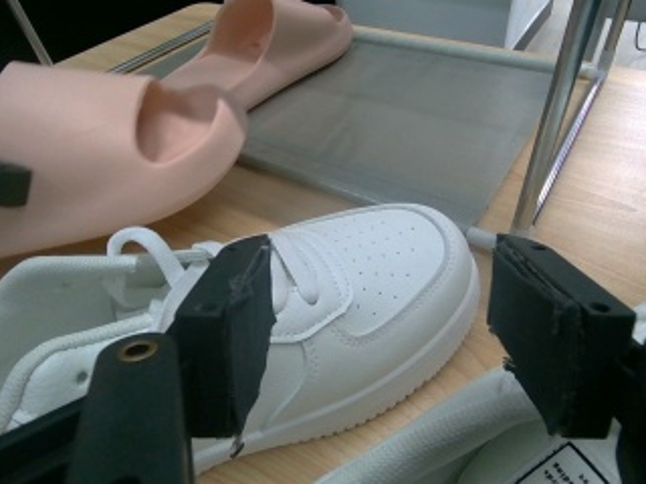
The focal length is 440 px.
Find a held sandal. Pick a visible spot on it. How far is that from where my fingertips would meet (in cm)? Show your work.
Where the fingertips would meet: pixel (378, 267), depth ≈ 11.2 cm
Held sandal: pixel (87, 152), depth ≈ 24.3 cm
Ahead = object depth - fingertip depth = 24.3 - 11.2 = 13.1 cm
Right of the fingertips ≈ -15.2 cm
Down from the fingertips ≈ -5.6 cm
Straight-line distance = sqrt(ahead^2 + right^2 + down^2) = sqrt(13.1^2 + (-15.2)^2 + (-5.6)^2) = 20.8 cm
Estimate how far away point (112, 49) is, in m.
0.564
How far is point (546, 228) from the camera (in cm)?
28.3
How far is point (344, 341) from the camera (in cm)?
17.3
